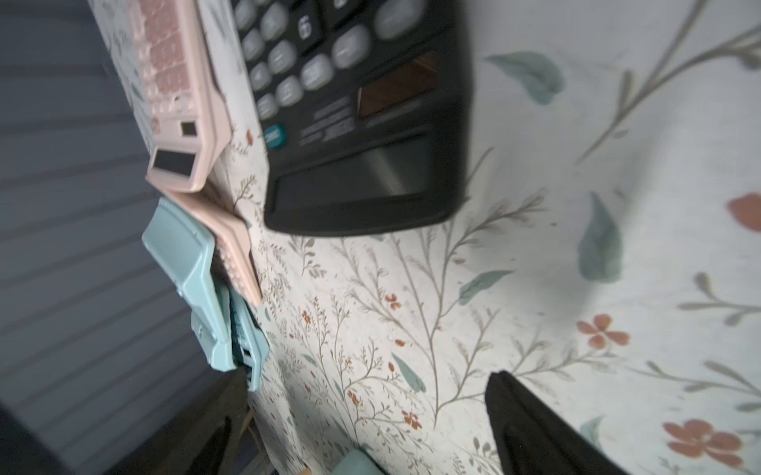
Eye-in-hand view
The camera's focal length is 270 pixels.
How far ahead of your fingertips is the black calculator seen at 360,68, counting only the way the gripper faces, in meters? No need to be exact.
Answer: About 0.05 m.
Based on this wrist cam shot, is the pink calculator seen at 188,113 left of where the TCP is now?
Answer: Yes.
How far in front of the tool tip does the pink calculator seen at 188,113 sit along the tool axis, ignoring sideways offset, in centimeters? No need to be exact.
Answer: About 16 cm, forward only.
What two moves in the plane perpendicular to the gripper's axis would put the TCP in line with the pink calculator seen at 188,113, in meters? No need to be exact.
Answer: Go 0.14 m to the left and 0.07 m up.
